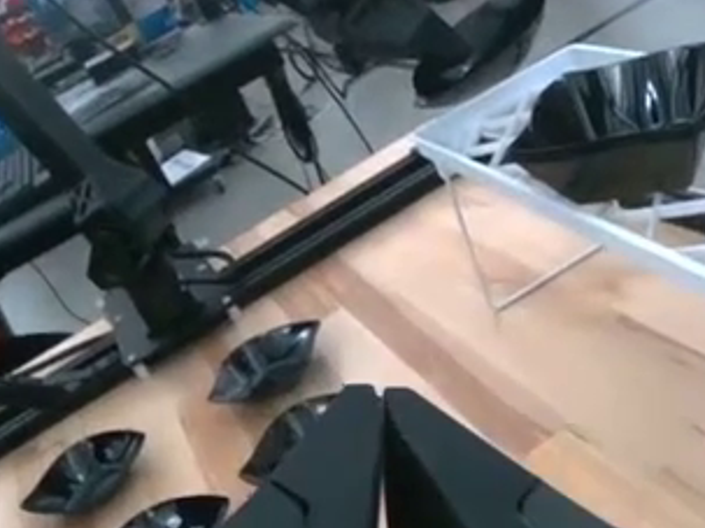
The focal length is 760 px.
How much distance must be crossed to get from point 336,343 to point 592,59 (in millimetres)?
286

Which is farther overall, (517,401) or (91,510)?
(91,510)

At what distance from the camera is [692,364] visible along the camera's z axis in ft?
1.49

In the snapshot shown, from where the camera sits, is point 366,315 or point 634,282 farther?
point 366,315

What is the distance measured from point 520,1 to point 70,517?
1.597 feet

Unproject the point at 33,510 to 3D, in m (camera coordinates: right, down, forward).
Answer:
(-0.245, 0.189, 0.566)

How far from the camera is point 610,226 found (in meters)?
0.34

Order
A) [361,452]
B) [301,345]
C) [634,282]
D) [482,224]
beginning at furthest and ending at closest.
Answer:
[482,224] > [301,345] > [634,282] > [361,452]

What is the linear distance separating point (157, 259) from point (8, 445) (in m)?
0.22

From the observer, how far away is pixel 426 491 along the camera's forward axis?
7.9 centimetres

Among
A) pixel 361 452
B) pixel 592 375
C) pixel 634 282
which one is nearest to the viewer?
pixel 361 452

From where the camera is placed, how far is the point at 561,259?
600 mm

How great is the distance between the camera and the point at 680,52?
14.60 inches

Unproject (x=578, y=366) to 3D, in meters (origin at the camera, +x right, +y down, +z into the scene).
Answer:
(0.143, 0.066, 0.493)

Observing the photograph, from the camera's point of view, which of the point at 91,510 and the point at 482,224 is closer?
the point at 91,510

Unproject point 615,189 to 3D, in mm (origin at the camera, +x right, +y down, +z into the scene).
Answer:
(118, -33, 354)

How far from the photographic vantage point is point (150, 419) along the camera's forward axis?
25.28 inches

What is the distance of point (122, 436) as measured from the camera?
599mm

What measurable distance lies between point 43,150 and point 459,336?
1.291 ft

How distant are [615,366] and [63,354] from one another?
0.52 m

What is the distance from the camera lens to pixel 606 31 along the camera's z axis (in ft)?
10.35

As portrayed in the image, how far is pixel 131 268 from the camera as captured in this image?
71.9 centimetres

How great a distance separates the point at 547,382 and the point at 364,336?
173mm
